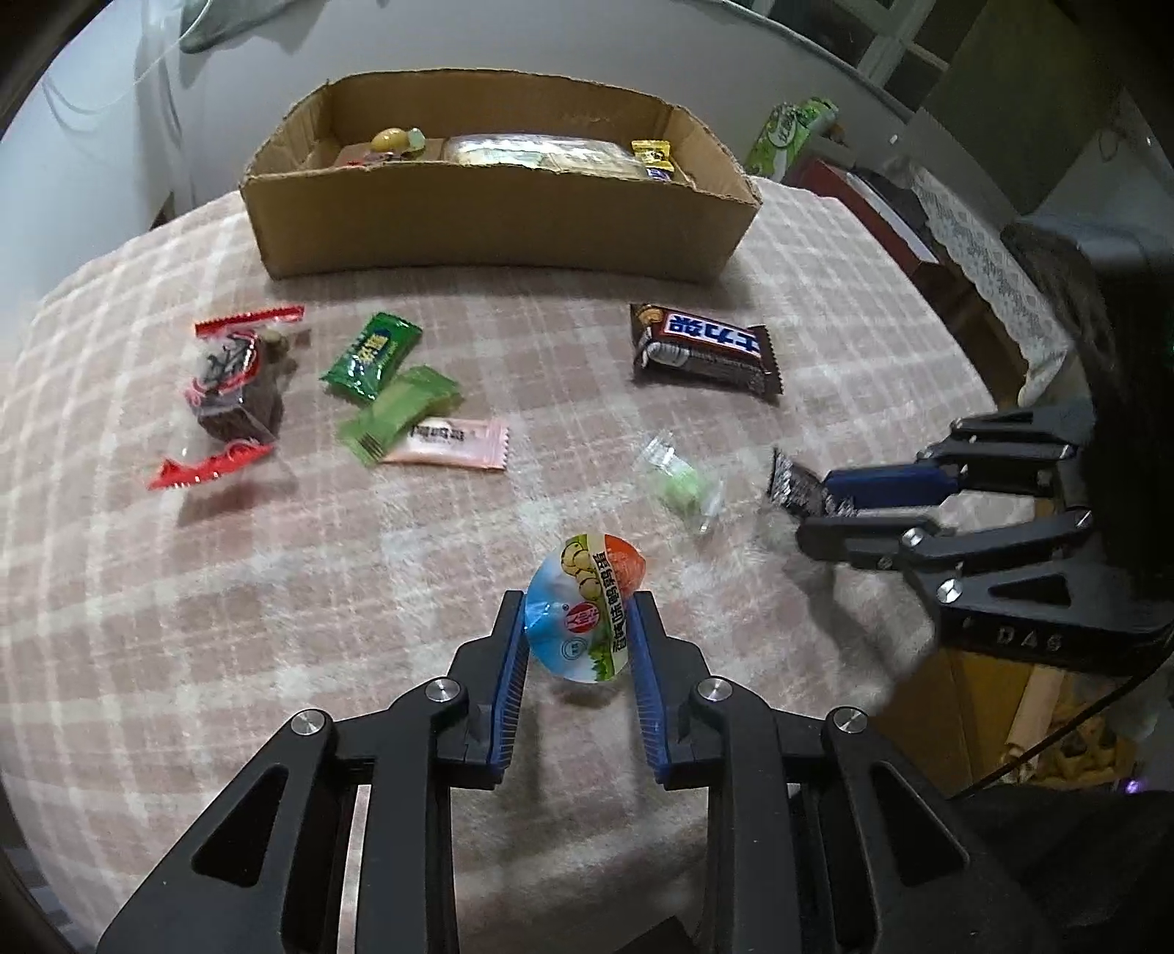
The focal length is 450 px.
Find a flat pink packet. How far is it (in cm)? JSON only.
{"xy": [448, 445], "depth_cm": 15.7}
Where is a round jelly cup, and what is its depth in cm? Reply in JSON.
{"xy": [585, 606], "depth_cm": 11.0}
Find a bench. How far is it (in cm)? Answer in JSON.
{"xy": [221, 624], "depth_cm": 11.2}
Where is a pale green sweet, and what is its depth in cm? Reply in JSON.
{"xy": [679, 485], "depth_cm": 17.2}
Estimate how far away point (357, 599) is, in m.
0.129
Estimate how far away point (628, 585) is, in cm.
12.0
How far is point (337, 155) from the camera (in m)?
0.218
